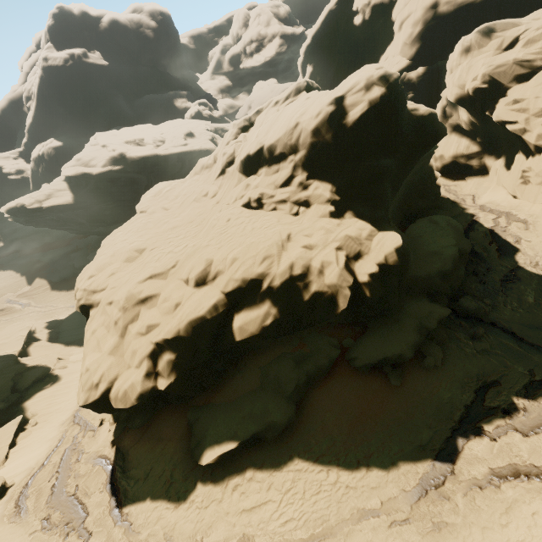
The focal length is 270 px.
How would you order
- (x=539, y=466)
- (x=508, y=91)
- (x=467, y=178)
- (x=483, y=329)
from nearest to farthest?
(x=539, y=466)
(x=483, y=329)
(x=508, y=91)
(x=467, y=178)

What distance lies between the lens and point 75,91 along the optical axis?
6162 centimetres

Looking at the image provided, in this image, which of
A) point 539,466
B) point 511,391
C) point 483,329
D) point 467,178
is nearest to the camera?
point 539,466

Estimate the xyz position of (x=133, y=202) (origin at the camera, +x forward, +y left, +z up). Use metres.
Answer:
(45.25, 22.98, 11.38)

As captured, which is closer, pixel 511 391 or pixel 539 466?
pixel 539 466

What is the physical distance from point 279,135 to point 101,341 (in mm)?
13691

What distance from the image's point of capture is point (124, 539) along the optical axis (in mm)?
9859

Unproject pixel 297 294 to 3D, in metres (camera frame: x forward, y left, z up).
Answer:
(10.95, -1.08, -0.94)

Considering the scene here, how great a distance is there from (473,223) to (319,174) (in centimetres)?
1373

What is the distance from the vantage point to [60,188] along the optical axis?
4041 cm

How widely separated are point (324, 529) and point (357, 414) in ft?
12.5

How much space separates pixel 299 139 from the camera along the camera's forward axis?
13.7m

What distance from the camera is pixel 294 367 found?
39.7 feet

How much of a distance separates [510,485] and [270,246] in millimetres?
11193

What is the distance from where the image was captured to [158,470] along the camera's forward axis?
37.6 feet

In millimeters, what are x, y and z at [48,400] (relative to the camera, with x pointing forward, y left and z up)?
(22734, 18649, -10905)

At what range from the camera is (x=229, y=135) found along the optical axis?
1972 centimetres

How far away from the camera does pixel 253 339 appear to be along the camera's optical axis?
11.1 metres

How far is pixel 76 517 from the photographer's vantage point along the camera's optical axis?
11203mm

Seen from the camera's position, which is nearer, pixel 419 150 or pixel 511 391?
pixel 511 391

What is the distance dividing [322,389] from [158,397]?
7200 mm

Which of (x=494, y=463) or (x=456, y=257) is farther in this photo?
(x=456, y=257)

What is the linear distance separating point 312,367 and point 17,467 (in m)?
18.9
